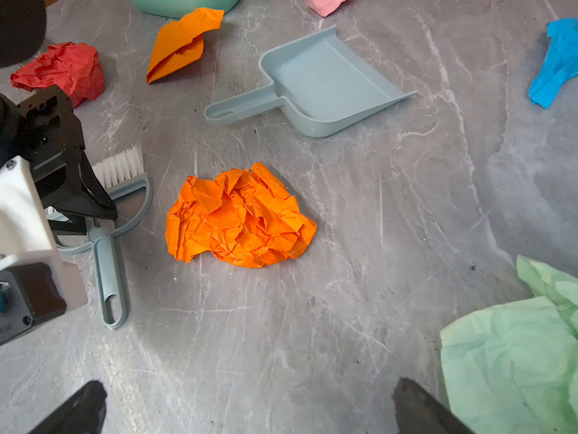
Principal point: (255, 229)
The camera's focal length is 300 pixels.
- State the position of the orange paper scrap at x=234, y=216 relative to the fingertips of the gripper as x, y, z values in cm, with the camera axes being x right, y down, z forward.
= (-1.1, -5.8, 14.8)
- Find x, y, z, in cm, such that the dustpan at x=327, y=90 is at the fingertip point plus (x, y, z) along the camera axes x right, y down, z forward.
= (8.3, -18.2, 21.1)
